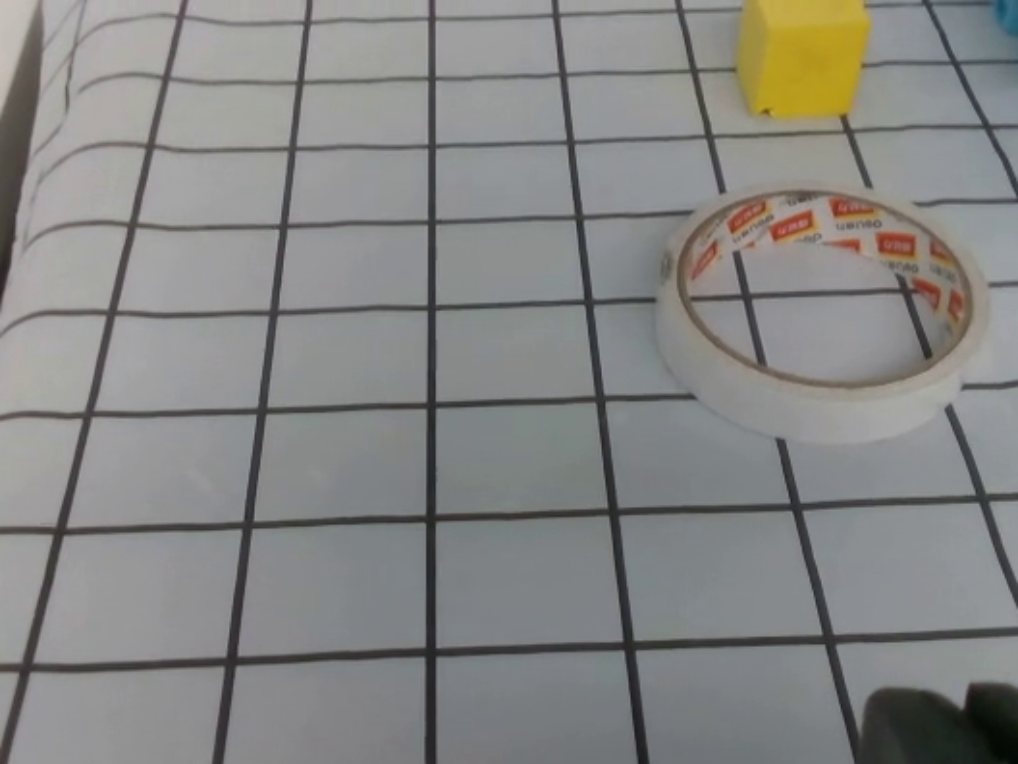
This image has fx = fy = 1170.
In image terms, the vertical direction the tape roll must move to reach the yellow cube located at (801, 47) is up.
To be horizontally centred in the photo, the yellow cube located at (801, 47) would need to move left.
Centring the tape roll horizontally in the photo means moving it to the left.
